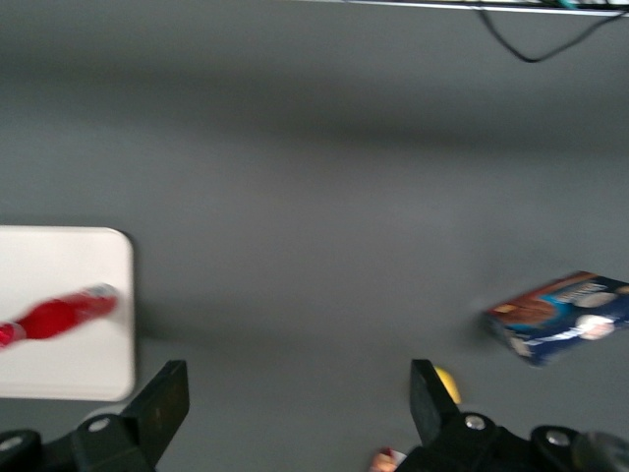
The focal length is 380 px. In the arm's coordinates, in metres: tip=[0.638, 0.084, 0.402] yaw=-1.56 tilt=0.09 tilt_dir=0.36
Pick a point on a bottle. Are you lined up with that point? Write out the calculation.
Bottle: pixel (54, 317)
Going straight down, the gripper lands at: (323, 260)
Gap right in the image: about -0.327 m
Gap up in the image: about -0.051 m
Image right, in the arm's axes = (cos(yaw), sin(yaw)) = (cos(-1.56), sin(-1.56)) = (0.011, -1.000)
Image up, in the arm's axes = (-sin(yaw), cos(yaw)) = (1.000, 0.011)
Move = gap right * image right + gap up * image up = -0.327 * (0.011, -1.000) + (-0.051) * (1.000, 0.011) = (-0.055, 0.326) m
Goal = tip + move = (0.638, 0.084) + (-0.055, 0.326) = (0.583, 0.410) m
Distance to move = sqrt((-0.055)^2 + 0.326^2) = 0.331 m
Lined up (within 0.02 m)? 0.331 >= 0.02, so no
